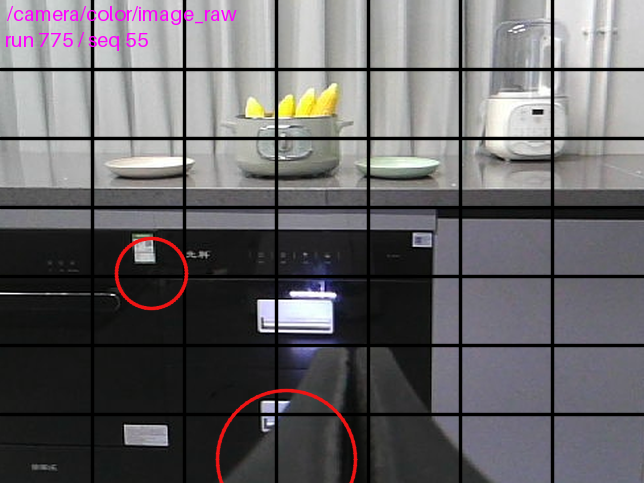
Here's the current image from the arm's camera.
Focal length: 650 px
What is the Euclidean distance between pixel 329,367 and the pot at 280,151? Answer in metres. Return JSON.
{"estimate_m": 1.34}
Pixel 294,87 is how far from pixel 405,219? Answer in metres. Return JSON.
{"estimate_m": 0.76}
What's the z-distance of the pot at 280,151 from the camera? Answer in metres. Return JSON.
{"estimate_m": 1.43}
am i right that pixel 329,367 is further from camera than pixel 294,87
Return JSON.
{"estimate": false}
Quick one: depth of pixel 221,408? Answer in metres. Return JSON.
{"estimate_m": 1.51}
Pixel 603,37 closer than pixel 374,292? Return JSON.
{"estimate": false}
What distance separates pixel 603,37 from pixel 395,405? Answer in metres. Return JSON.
{"estimate_m": 1.98}
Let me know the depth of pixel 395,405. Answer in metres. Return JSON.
{"estimate_m": 0.09}
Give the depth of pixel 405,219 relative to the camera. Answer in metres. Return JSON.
{"estimate_m": 1.36}
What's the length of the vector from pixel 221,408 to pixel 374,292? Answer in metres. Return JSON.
{"estimate_m": 0.45}
